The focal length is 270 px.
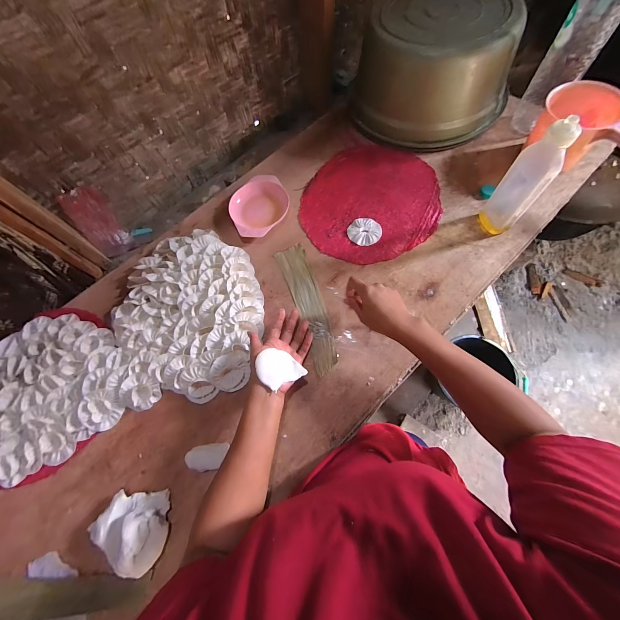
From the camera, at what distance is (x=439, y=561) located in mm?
202

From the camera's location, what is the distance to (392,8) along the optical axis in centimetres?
65.2

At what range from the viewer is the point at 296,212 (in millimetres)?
681

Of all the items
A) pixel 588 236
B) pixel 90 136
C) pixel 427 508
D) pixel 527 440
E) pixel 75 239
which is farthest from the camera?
pixel 588 236

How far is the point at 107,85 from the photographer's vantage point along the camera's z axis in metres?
0.58

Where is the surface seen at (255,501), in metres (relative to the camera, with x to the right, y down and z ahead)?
(-0.074, 0.261, 0.370)

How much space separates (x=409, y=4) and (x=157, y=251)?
0.84m

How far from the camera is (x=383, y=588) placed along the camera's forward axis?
0.666 ft

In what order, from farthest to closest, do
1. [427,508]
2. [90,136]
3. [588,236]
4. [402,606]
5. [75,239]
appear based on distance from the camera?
[588,236], [75,239], [90,136], [427,508], [402,606]

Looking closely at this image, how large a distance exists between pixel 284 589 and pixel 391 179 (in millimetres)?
748

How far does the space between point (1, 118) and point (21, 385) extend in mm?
513

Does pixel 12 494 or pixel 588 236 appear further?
pixel 588 236

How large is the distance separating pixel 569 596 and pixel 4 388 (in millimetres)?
867

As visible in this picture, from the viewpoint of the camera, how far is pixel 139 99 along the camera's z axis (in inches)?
24.88

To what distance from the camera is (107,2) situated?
50.1cm

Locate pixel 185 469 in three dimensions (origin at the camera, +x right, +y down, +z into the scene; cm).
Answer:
(-22.0, 28.2, 47.8)

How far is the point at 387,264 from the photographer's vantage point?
598 millimetres

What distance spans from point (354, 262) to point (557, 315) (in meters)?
1.50

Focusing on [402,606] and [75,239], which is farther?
[75,239]

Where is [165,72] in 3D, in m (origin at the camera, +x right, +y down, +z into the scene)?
(-0.335, -0.550, 0.629)

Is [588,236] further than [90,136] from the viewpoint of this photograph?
Yes

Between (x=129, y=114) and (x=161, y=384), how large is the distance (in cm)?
63.2

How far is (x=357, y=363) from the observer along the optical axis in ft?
1.72
